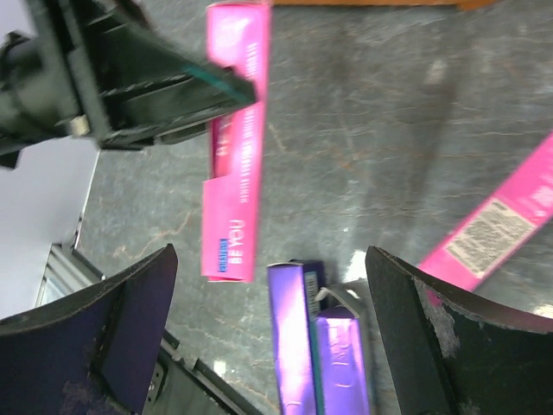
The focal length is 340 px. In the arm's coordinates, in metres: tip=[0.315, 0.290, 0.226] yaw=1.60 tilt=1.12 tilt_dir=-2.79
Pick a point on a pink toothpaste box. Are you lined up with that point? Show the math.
Pink toothpaste box: at (513, 213)
Where the gripper would land if lowered straight down: (392, 258)
Offset right in the picture ≈ 0.098 m
Offset up in the picture ≈ 0.030 m
Picture right, in the arm's axes = (cos(yaw), sin(yaw)) = (cos(1.60), sin(1.60)) = (-0.029, 1.000)
Picture up, in the arm's axes = (-sin(yaw), cos(yaw)) = (-1.000, -0.029)
Move = offset right · picture right + offset up · picture up = 0.098 · (-0.029, 1.000) + 0.030 · (-1.000, -0.029) = (-0.033, 0.097) m
Goal = tip + move = (0.315, 0.290) + (-0.033, 0.097) = (0.282, 0.387) m
Distance to move = √((-0.033)² + 0.097²) = 0.102 m
Lined up (within 0.02 m)? 0.102 ≥ 0.02, so no
